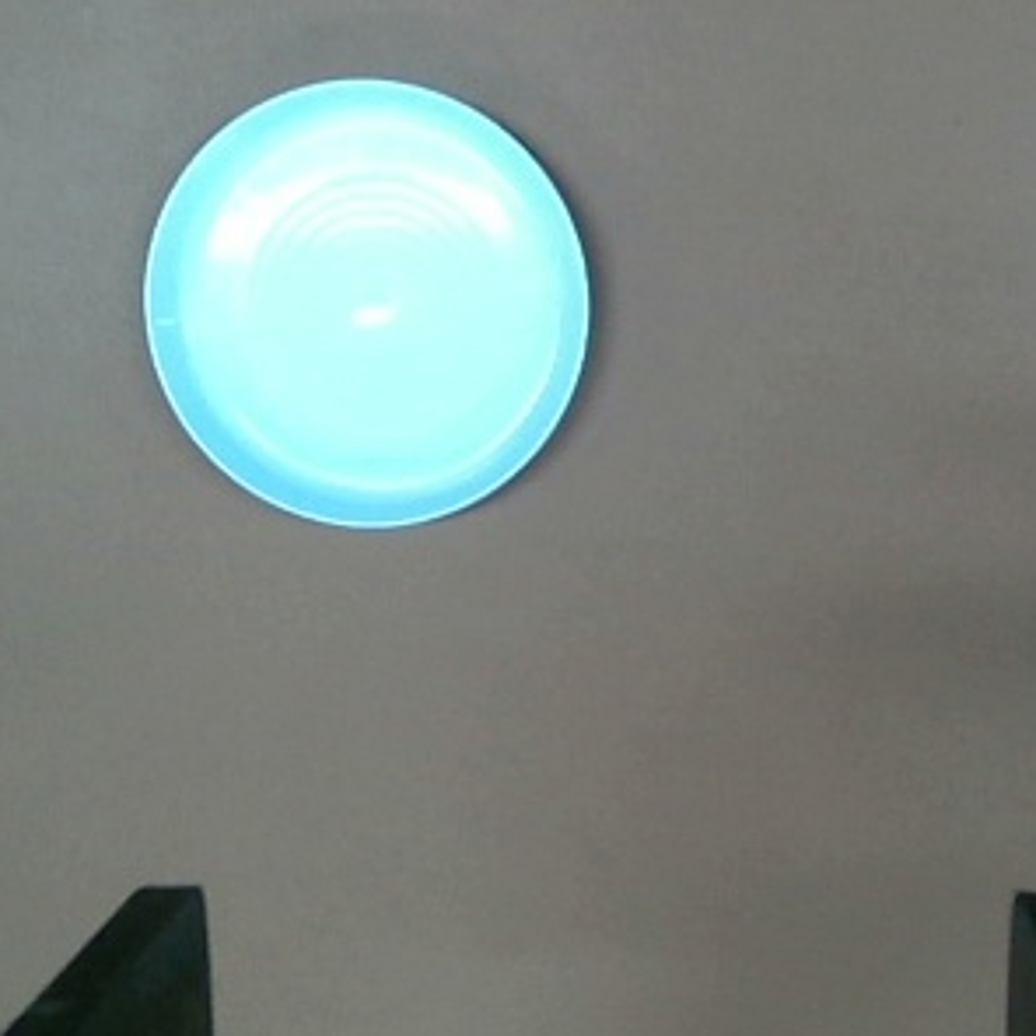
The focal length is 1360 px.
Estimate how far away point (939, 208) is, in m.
0.58
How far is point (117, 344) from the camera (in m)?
0.58
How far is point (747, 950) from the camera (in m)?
0.62
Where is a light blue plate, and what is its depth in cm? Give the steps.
Location: (369, 281)
Edges: (367, 82), (367, 526)
Span in the image = 526 - 82 = 444 px
True span: about 18.6 cm
Distance = focal length * true span / span in the image = 1360 * 18.6 / 444 = 57.0 cm
